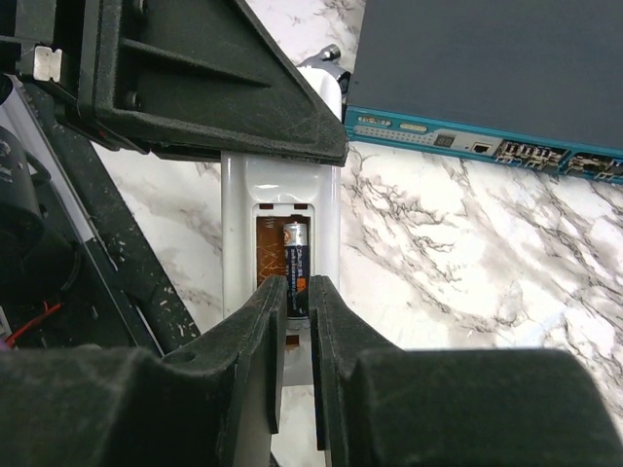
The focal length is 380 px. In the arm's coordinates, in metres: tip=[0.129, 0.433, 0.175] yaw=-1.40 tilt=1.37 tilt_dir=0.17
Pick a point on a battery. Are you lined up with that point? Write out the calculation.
Battery: pixel (295, 233)
Where the gripper would land if it went straight down: (298, 288)
Gap right in the picture ~ -0.002 m
Gap up in the picture ~ 0.020 m
Picture right, in the arm's axes = (cos(yaw), sin(yaw)) = (cos(-1.40), sin(-1.40)) = (0.170, -0.985)
Picture up, in the arm's axes = (-sin(yaw), cos(yaw)) = (0.985, 0.170)
Move = gap right * picture right + gap up * picture up = -0.002 * (0.170, -0.985) + 0.020 * (0.985, 0.170) = (0.019, 0.005) m
New position = tip + move = (0.129, 0.433) + (0.019, 0.005) = (0.148, 0.438) m
Length of the move = sqrt(0.019**2 + 0.005**2) = 0.01965 m
Lined up (within 0.02 m)? 0.01965 < 0.02, so yes
